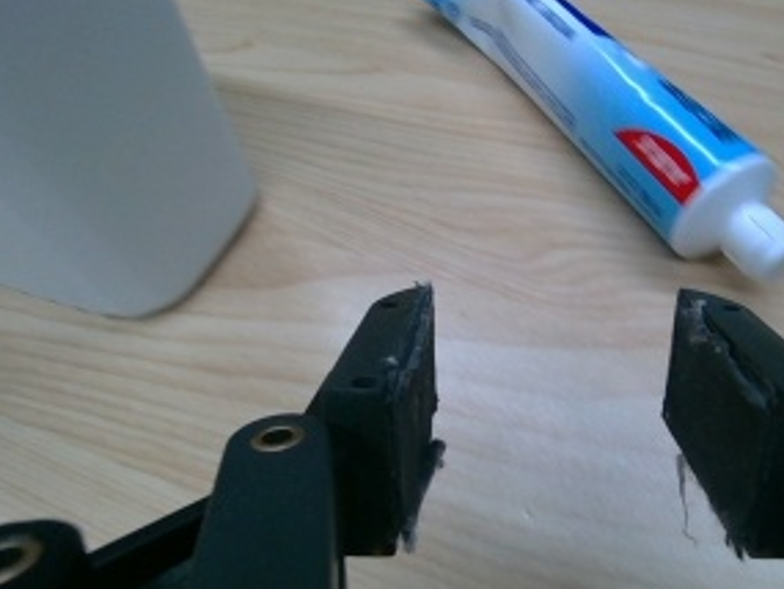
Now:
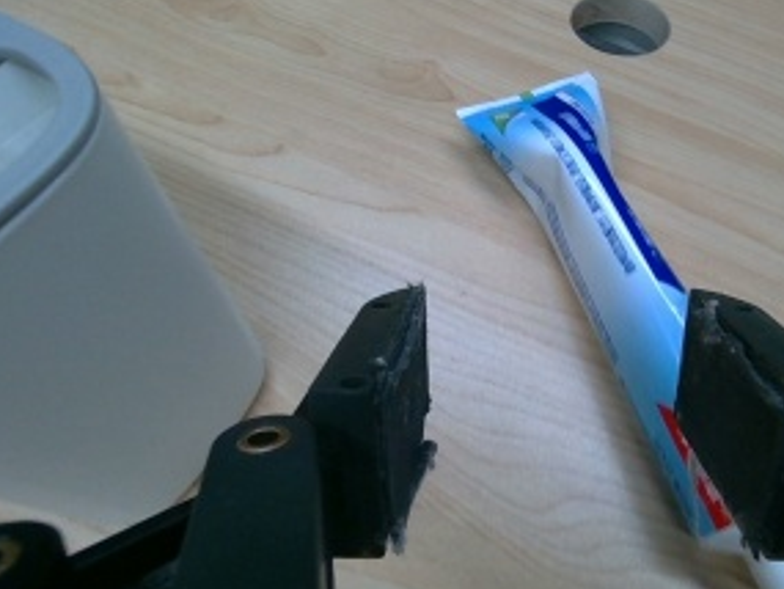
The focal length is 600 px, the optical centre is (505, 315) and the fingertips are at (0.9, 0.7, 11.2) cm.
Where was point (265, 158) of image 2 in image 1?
[235, 52]
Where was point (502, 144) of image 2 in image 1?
out of view
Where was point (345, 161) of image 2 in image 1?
[307, 44]
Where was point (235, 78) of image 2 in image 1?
[199, 2]
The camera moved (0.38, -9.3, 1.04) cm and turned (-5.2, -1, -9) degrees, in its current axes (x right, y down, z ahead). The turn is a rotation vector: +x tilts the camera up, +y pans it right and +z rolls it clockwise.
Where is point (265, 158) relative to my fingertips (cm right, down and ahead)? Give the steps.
Match in image 1: (235, 52)
Lens distortion: small
Without the rotation = (235, 52) rotated by (5.2, 1, 9) degrees = (285, -54)
Parallax in y = -54 - 158 = -212 px
Pixels from centre = -54 - 315 = -369 px
Depth = (focal length · move down - pixels from centre · move ahead) / parallax = (600 · (-9.3) - (-369) · 1.04) / (-212) = (-5580 - (-383.76)) / (-212) = -5196.24 / (-212) = 24.5 cm
Right of the camera = (x - centre x) · depth / focal length = (265 - 505) · 24.5 / 600 = -9.8 cm
Down from the camera = (y - centre y) · depth / focal length = (158 - 315) · 24.5 / 600 = -6.4 cm
From the fingertips = (right, down, depth) - fingertips = (-9.8, -6.4, 24.5) - (0.9, 0.7, 11.2) = (-10.7, -7.1, 13.3) cm
Between the fingers? no
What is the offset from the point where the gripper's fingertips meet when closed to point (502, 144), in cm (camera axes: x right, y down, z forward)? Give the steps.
Match in image 1: out of view, so can't triangulate
Estimated depth ≈ 22.2 cm
Right of the camera = (x - centre x) · depth / focal length = (502 - 505) · 22.2 / 600 = -0.1 cm
Down from the camera = (y - centre y) · depth / focal length = (144 - 315) · 22.2 / 600 = -6.3 cm
From the fingertips = (right, down, depth) - fingertips = (-0.1, -6.3, 22.2) - (0.9, 0.7, 11.2) = (-1.0, -7.0, 11.0) cm
Between the fingers? no
